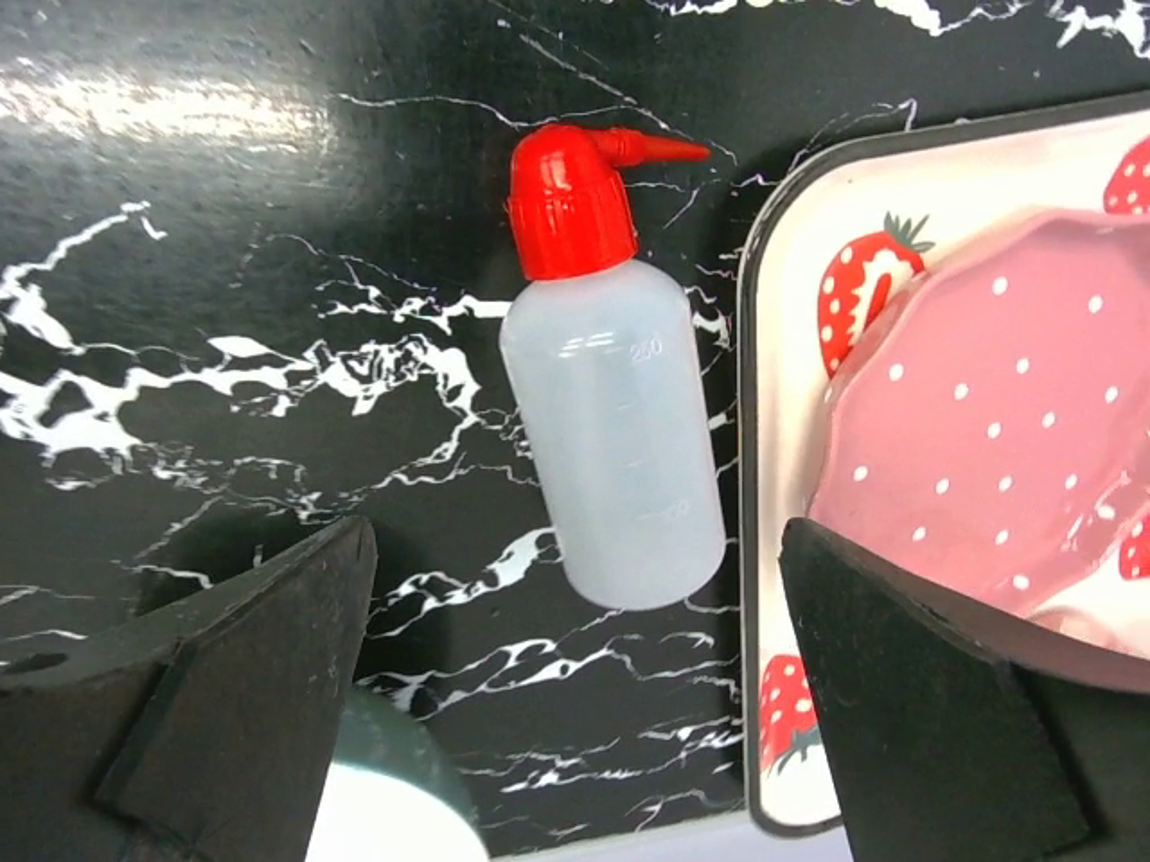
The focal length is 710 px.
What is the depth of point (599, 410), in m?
0.202
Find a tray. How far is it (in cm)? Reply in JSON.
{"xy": [881, 207], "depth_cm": 25.2}
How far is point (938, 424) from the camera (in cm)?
29.1
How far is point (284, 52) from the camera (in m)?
0.193
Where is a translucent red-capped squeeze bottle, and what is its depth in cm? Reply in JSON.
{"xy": [597, 340], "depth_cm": 19.6}
